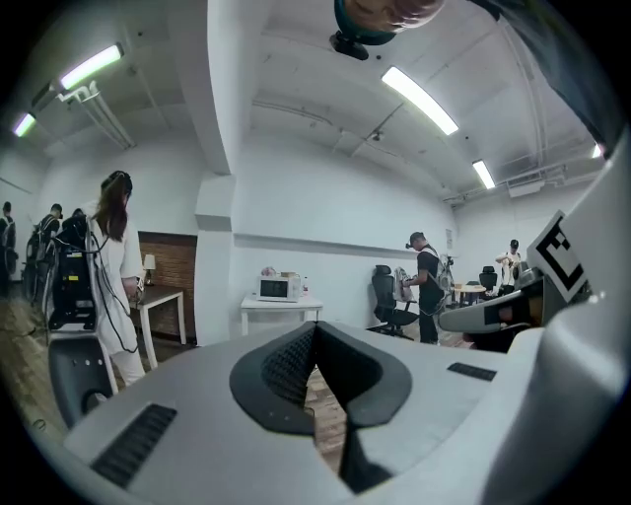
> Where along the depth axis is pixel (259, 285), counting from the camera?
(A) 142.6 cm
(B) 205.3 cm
A
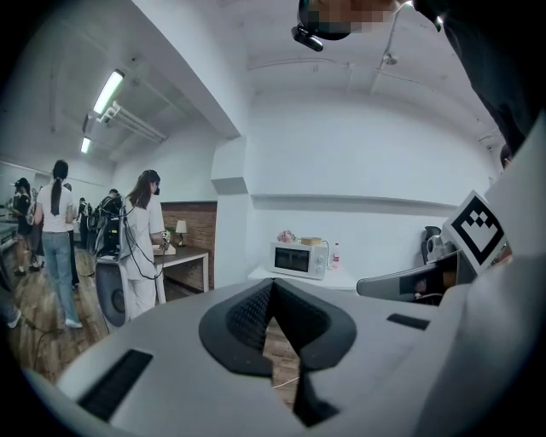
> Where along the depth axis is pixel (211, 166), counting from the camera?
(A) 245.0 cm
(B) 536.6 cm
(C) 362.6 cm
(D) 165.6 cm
D
